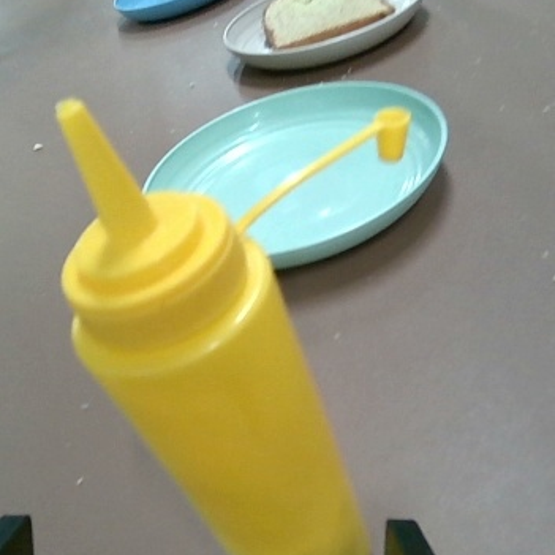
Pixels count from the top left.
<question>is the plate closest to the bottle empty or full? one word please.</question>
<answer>empty</answer>
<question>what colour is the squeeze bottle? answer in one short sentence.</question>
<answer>the squeeze bottle is yellow.</answer>
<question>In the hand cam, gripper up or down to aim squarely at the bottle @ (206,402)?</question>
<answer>Up</answer>
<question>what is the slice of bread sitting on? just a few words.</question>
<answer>a whitish plate</answer>
